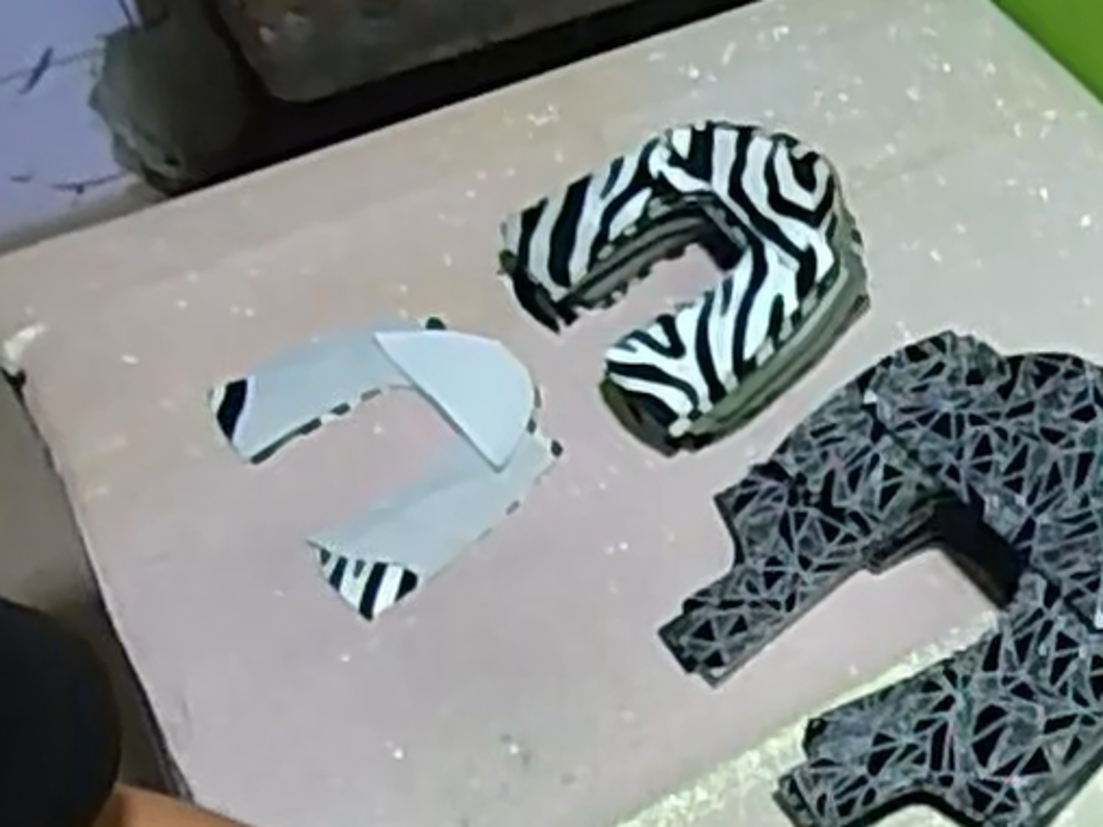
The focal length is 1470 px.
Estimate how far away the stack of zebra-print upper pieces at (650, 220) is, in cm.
74.8
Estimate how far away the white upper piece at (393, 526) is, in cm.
71.3
